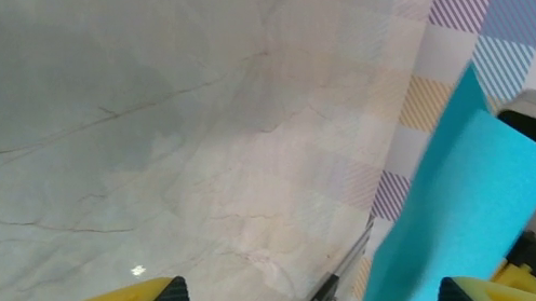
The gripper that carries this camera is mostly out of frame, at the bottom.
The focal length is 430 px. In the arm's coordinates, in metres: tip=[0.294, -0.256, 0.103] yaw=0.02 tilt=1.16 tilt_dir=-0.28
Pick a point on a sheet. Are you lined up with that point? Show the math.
Sheet: at (455, 223)
Where the gripper would land if lowered vertically: (34, 181)
Offset right in the picture ≈ 0.042 m
Offset up in the picture ≈ -0.011 m
Picture right, in the arm's axes = (cos(yaw), sin(yaw)) = (cos(0.02), sin(0.02)) = (1.000, 0.020)
Picture up, in the arm's axes = (-sin(yaw), cos(yaw)) = (-0.020, 1.000)
Move = offset right · picture right + offset up · picture up = 0.042 · (1.000, 0.020) + (-0.011) · (-0.020, 1.000) = (0.042, -0.010) m
New position = tip + move = (0.294, -0.256) + (0.042, -0.010) = (0.336, -0.266) m
Distance to move = √(0.042² + (-0.010)²) = 0.043 m
Lined up (within 0.02 m)? 0.043 ≥ 0.02, so no
